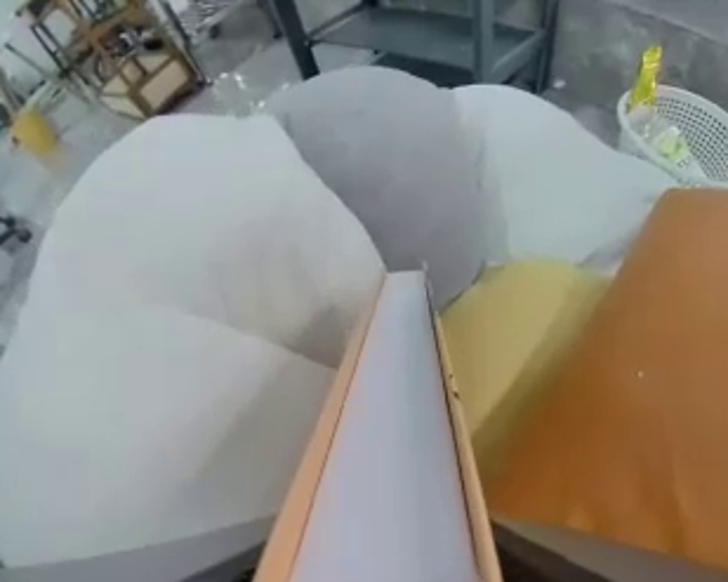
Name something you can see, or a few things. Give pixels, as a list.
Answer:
- book (392, 484)

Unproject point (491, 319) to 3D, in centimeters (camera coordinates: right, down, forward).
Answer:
(15.8, 3.3, 42.3)

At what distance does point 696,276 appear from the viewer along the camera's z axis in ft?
0.82

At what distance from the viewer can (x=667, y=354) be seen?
0.719ft

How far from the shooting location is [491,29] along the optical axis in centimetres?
63.0

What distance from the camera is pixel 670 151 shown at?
1.558 ft

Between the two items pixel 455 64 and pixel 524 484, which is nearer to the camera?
pixel 524 484

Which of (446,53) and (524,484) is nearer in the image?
(524,484)

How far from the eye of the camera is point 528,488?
225 mm

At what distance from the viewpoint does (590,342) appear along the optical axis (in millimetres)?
285

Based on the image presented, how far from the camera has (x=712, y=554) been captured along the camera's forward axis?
0.11 m

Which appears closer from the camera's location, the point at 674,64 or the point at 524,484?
the point at 524,484

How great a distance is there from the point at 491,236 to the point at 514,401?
0.23 meters

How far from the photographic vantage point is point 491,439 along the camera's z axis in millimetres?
347

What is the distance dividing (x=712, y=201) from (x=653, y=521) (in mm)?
366

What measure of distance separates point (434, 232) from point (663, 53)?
2.906ft

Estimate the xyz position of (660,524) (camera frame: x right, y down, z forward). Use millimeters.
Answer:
(180, 140, 145)
